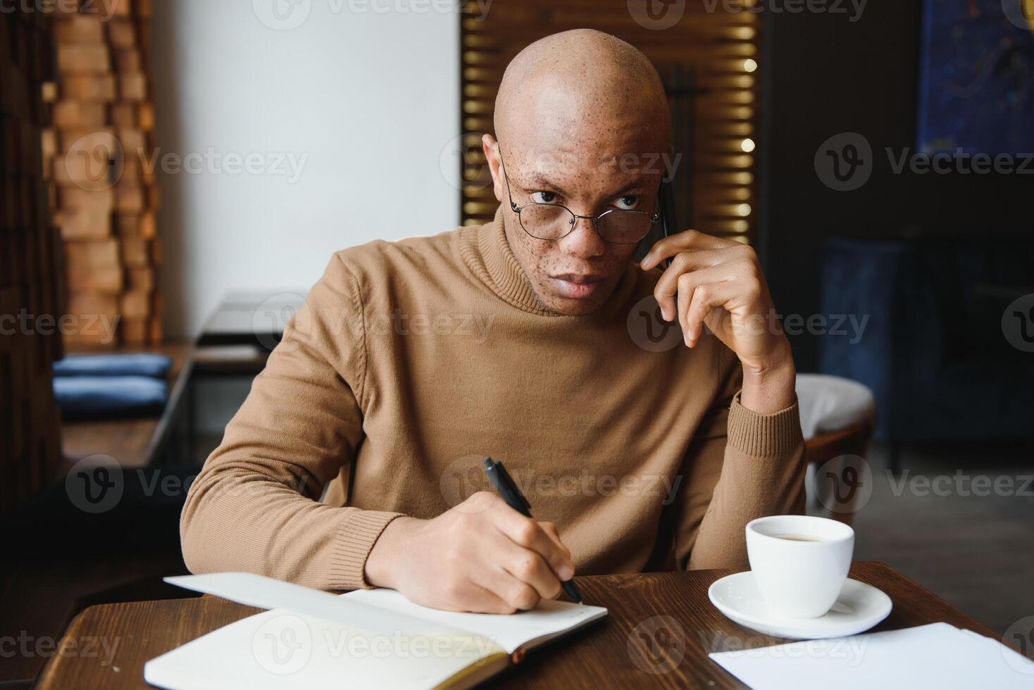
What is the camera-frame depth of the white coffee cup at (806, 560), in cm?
78.2
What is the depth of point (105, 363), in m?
2.94
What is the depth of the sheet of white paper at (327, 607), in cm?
68.0
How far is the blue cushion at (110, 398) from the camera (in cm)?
244.9
